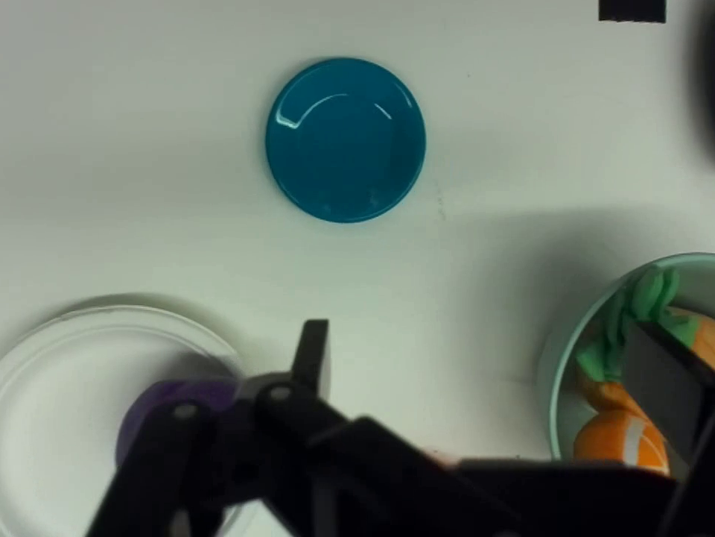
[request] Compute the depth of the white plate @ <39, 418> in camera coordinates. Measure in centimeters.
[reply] Around 32.8 cm.
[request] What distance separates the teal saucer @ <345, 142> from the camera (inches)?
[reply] Around 13.5 in.
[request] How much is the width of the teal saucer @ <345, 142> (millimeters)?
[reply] Around 101 mm.
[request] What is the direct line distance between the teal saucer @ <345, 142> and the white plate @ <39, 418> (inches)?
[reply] Around 9.8 in.
